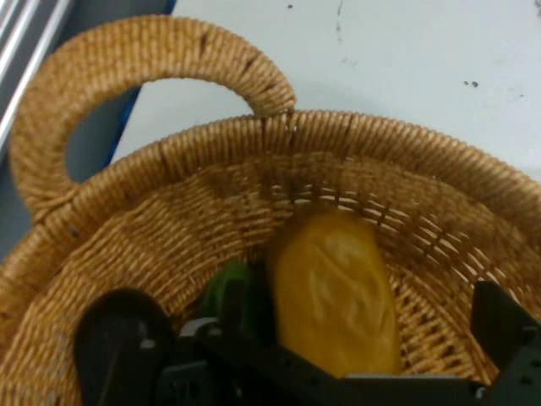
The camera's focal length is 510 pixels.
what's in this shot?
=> A wrist or gripper camera view into a woven tan basket on a white surface, holding a yellowish-brown oblong item, something green and a dark rounded object, with black gripper parts at the bottom edge.
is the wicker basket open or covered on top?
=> open on top
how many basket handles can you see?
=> One handle is visible.
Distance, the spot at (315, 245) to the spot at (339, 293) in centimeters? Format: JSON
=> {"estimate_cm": 2.0}
